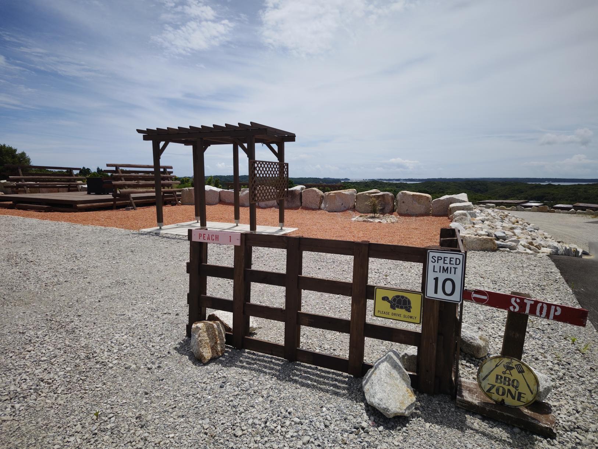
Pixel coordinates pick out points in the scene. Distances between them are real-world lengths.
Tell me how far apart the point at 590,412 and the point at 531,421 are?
0.62 meters

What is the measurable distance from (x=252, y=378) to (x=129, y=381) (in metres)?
1.12

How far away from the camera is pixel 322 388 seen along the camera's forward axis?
116 inches

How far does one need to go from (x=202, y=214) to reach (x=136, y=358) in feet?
22.4

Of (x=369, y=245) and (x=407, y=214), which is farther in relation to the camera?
(x=407, y=214)

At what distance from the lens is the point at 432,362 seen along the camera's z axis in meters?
2.84

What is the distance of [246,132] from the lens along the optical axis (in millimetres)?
9008

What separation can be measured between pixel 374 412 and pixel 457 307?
116 cm

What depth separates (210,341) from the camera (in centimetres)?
343

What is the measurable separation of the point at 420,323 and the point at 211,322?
2127 mm

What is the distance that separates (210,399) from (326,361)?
43.5 inches

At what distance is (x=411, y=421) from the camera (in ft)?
8.34

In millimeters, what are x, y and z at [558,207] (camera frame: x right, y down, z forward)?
(14759, -952, 18969)

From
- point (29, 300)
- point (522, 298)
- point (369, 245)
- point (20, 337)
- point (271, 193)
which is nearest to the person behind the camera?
point (522, 298)

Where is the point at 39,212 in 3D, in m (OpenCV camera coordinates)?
(-10.67, -0.51, 13.70)

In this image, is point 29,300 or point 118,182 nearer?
point 29,300

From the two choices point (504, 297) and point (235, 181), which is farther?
point (235, 181)

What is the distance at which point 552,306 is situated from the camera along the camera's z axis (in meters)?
2.38

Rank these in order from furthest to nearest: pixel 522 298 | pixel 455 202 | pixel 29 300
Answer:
pixel 455 202 > pixel 29 300 > pixel 522 298

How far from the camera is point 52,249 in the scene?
7.42m

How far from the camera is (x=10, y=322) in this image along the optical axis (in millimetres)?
4152

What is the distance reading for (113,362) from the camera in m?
3.34

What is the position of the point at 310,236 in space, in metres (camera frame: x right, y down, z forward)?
(0.31, 0.32, 9.14)
